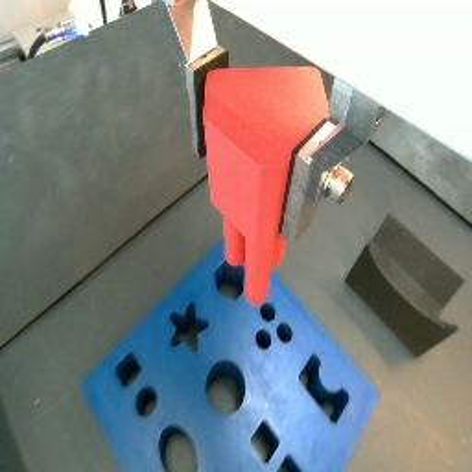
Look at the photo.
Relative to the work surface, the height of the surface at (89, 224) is 4cm.
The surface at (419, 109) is 33cm above the work surface.
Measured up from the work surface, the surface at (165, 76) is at 8cm.
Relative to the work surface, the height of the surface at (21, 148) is 8cm.
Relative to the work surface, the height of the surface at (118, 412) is 5cm.
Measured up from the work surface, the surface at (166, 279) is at 0cm.
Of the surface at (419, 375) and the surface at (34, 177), the surface at (34, 177) is higher.
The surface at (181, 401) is 5cm above the work surface.
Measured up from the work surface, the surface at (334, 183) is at 28cm.
